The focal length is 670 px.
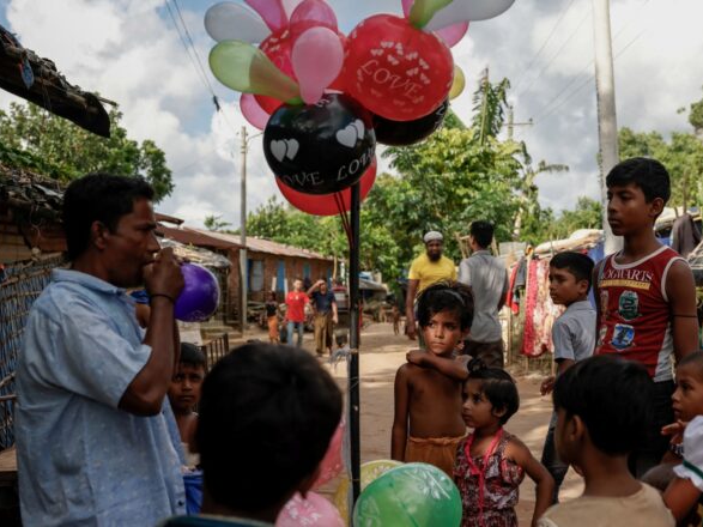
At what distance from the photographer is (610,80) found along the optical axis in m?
7.35

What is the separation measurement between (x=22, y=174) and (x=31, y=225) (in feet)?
1.62

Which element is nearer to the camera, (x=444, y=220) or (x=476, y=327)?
(x=476, y=327)

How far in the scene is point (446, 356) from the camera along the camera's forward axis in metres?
3.26

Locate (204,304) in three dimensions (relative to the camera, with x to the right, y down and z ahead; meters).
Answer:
(-0.72, 0.20, 3.37)

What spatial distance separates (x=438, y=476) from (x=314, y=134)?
1530 mm

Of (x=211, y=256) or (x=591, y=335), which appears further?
(x=211, y=256)

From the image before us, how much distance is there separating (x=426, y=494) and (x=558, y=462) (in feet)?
3.71

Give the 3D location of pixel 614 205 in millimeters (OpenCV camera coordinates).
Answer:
(1149, -253, 2836)

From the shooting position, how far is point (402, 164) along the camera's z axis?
16045mm

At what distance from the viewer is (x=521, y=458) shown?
2.76 metres

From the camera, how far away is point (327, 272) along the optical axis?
42.7m

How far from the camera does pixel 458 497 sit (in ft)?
8.86

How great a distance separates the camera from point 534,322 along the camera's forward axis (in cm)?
1088

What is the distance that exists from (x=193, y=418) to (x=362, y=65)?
188 cm

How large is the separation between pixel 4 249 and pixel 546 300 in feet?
25.6

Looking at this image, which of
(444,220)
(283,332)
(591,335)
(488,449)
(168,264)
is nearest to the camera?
(168,264)

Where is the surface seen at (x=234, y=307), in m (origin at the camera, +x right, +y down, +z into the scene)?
(-4.39, 1.65, 25.56)

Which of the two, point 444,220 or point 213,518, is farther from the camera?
point 444,220

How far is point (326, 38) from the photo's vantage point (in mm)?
2810

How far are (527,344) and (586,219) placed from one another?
91.9 ft

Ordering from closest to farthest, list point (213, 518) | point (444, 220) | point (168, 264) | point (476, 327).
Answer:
1. point (213, 518)
2. point (168, 264)
3. point (476, 327)
4. point (444, 220)

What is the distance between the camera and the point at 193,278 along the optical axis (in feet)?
10.9
